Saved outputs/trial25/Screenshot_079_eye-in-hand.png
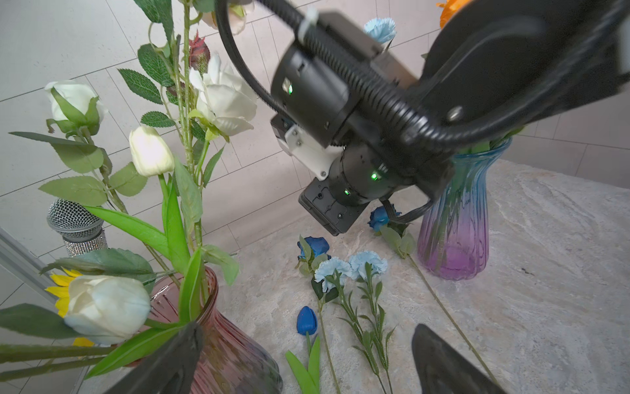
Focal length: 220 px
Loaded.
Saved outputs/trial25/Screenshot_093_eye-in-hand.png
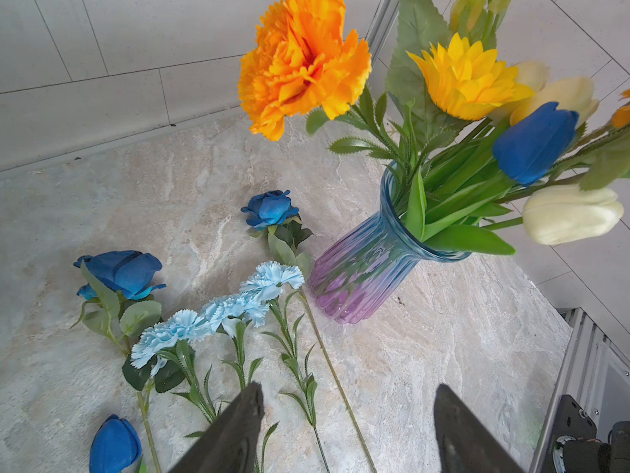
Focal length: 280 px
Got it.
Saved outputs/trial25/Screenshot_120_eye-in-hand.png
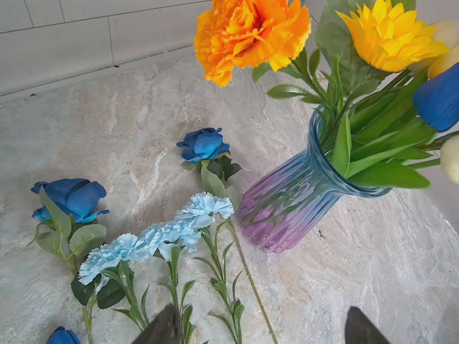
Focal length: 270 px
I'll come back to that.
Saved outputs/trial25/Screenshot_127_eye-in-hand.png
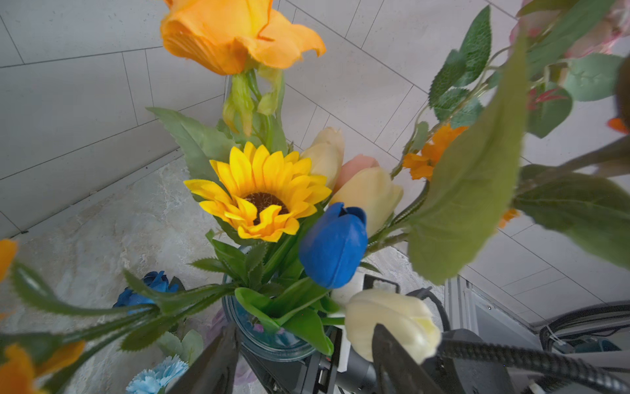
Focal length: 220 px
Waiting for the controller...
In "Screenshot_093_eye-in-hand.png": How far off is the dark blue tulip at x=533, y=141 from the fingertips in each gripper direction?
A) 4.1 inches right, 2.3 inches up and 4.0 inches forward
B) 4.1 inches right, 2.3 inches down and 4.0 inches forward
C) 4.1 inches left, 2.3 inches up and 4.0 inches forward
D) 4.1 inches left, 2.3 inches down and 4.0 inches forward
A) 4.1 inches right, 2.3 inches up and 4.0 inches forward
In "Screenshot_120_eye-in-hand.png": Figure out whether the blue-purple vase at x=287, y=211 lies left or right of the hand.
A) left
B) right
B) right
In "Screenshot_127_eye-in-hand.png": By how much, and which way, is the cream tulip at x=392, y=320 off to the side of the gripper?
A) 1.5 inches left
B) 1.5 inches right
B) 1.5 inches right
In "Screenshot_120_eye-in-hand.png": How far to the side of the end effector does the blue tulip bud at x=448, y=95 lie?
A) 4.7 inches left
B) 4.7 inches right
B) 4.7 inches right
